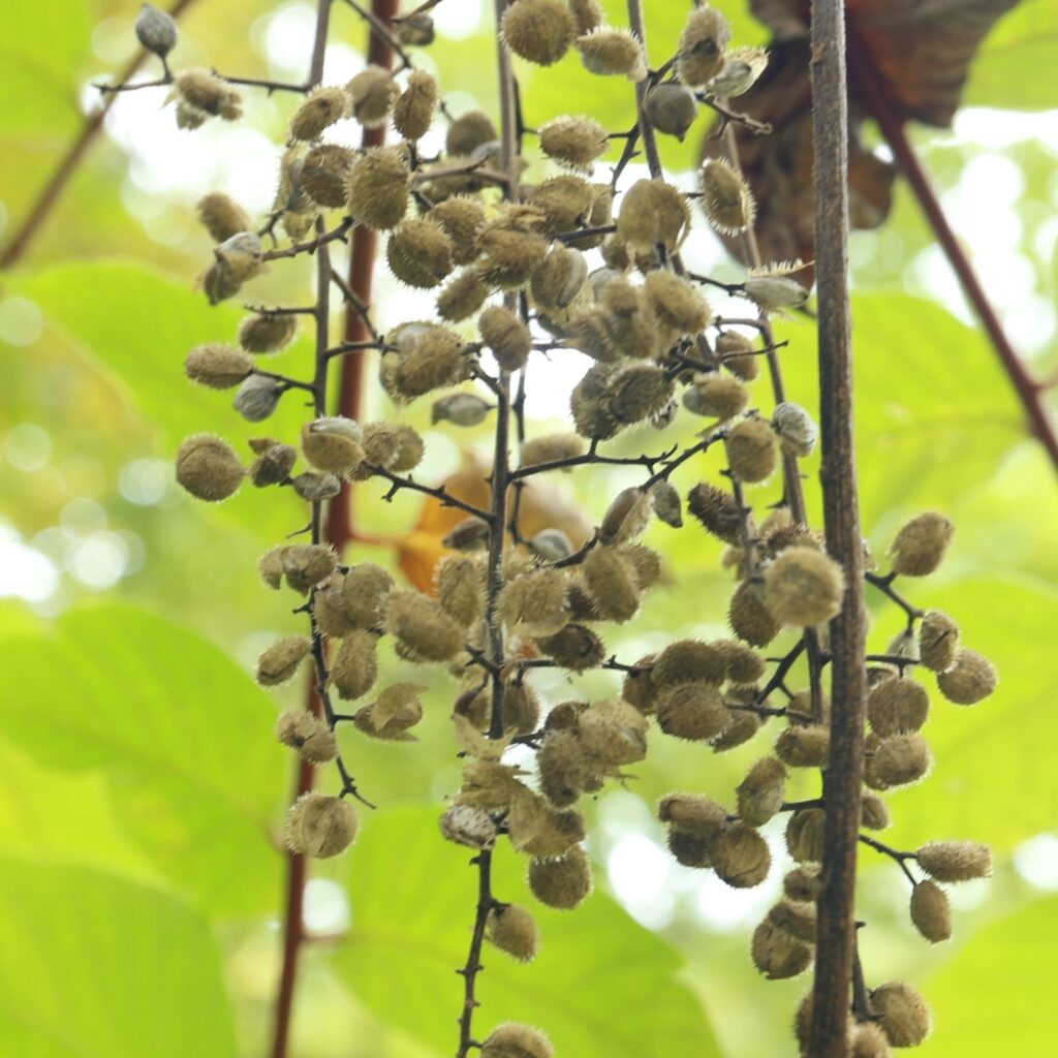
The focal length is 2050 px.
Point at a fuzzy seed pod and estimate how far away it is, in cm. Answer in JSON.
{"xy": [379, 187], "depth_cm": 25.1}
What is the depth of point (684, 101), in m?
0.248
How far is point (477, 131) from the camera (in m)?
0.314
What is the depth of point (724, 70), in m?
0.252
